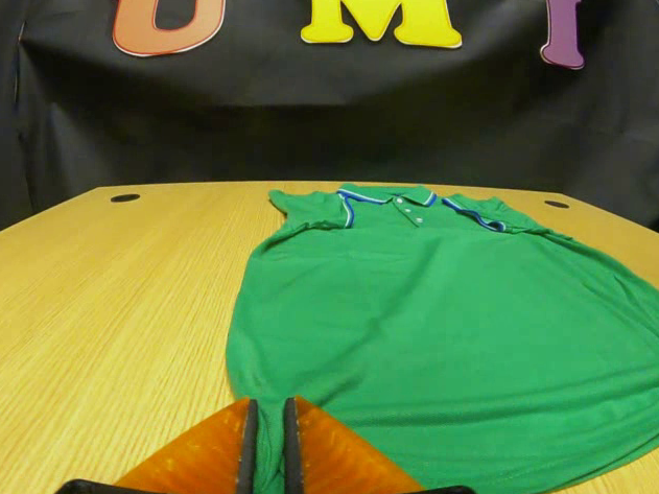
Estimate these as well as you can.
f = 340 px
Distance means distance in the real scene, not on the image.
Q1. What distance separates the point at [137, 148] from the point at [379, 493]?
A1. around 738 mm

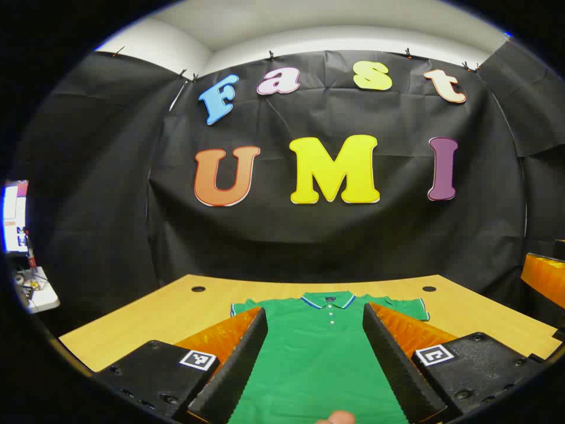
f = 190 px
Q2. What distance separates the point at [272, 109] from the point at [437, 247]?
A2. around 933 mm

